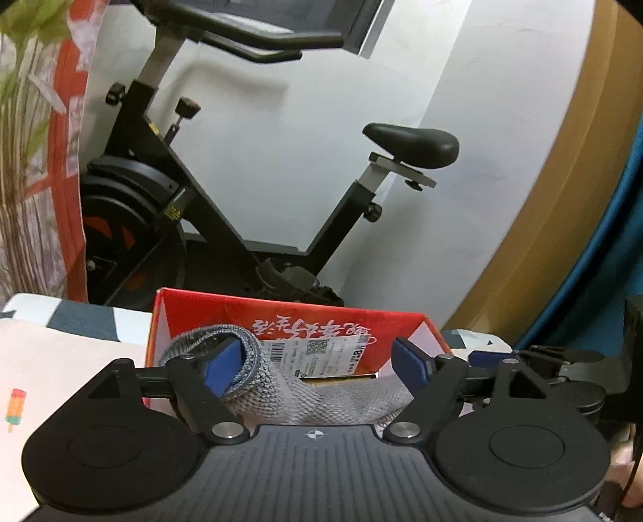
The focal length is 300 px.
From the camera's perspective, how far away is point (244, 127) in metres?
0.830

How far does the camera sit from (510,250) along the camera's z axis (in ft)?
1.849

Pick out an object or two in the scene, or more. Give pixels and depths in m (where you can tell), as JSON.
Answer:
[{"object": "brown wooden panel", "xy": [543, 201], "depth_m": 0.487}, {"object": "open red cardboard box", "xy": [322, 321], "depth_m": 0.304}, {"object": "grey knitted cloth", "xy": [322, 402]}]

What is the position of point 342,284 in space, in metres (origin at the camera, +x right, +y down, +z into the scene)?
(0.114, 0.061, 1.297)

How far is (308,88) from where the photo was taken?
0.799 meters

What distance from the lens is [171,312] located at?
0.248m

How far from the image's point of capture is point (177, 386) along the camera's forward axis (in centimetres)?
7.9

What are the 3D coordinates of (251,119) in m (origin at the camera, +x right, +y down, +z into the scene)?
(-0.197, -0.460, 0.819)

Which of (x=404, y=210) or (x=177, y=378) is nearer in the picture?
(x=177, y=378)

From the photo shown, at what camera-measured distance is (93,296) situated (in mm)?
639

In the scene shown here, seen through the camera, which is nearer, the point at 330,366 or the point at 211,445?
the point at 211,445

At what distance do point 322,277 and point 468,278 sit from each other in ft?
2.229

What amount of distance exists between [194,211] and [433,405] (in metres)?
0.708

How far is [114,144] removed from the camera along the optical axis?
1.692ft

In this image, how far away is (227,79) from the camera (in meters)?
0.732

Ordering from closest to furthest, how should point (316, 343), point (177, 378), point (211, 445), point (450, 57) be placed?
point (211, 445)
point (177, 378)
point (316, 343)
point (450, 57)

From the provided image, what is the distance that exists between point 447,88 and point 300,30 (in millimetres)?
533

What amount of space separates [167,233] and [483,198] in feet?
2.570
